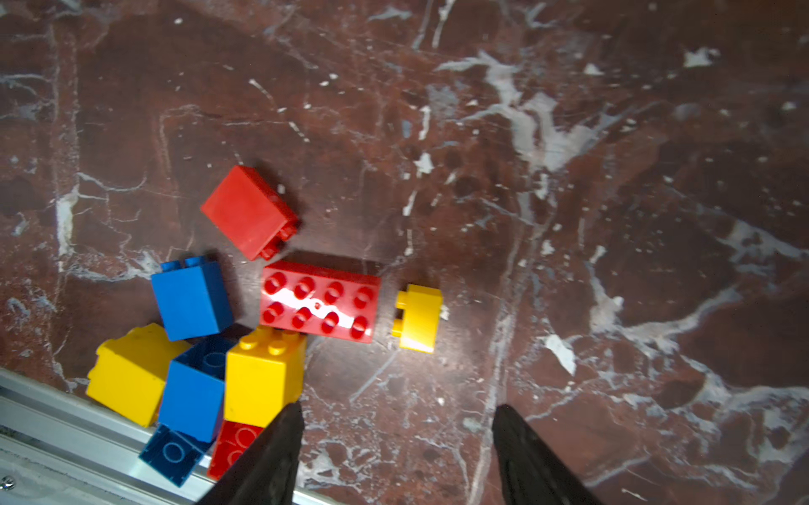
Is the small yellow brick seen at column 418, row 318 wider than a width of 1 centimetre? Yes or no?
yes
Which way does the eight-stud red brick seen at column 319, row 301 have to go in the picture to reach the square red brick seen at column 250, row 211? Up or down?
up
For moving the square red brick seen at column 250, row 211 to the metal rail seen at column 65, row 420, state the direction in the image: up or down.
down
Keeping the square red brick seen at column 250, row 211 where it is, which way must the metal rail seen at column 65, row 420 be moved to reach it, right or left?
right
